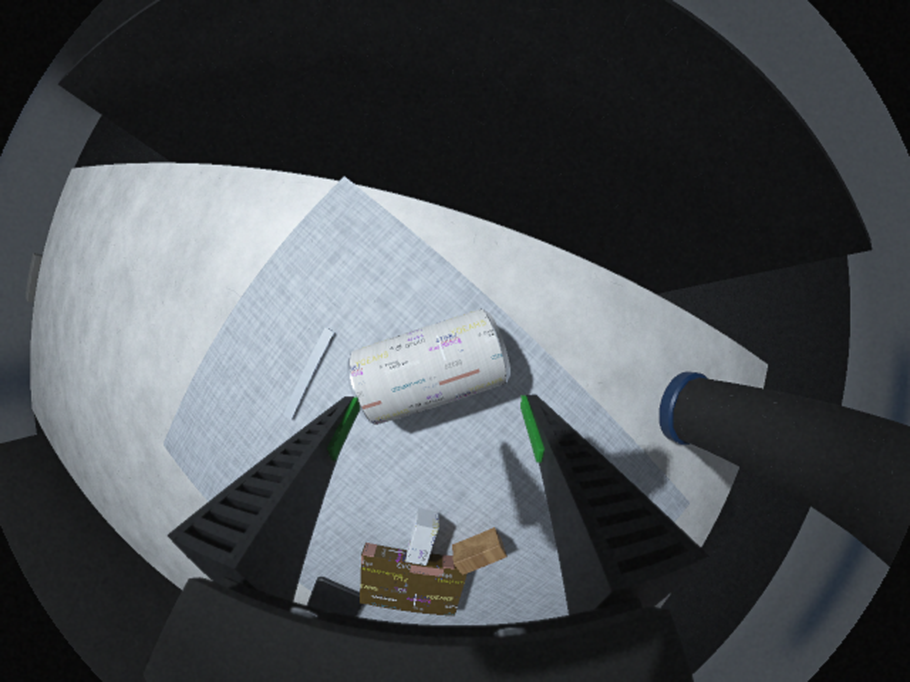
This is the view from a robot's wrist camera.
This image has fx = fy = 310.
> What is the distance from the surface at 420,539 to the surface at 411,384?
~0.16 m
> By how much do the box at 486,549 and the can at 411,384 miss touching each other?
~0.16 m
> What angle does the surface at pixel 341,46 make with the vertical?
~0°
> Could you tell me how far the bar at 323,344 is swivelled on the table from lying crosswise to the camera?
~60°
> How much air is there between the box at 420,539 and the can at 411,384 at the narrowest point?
~0.11 m
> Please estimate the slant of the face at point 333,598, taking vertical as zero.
~90°
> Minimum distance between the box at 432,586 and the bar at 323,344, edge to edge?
~0.16 m
